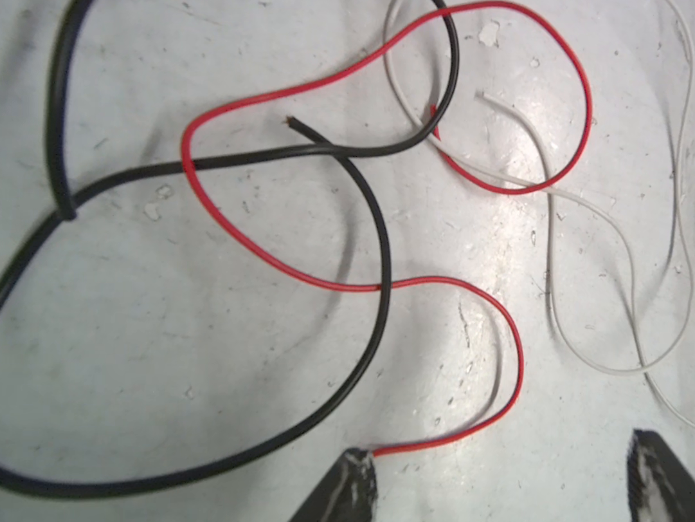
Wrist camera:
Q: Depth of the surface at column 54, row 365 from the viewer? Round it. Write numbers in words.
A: twelve centimetres
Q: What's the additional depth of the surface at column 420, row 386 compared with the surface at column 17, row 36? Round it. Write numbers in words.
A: two centimetres
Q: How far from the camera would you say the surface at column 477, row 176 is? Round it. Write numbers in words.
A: thirteen centimetres
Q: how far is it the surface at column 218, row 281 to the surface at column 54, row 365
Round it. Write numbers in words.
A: three centimetres
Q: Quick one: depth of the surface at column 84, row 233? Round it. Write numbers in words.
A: twelve centimetres
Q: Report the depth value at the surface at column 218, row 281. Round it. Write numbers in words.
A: twelve centimetres
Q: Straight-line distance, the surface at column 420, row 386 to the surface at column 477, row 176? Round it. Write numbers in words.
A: six centimetres
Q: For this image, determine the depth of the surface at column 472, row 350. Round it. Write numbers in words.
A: fourteen centimetres
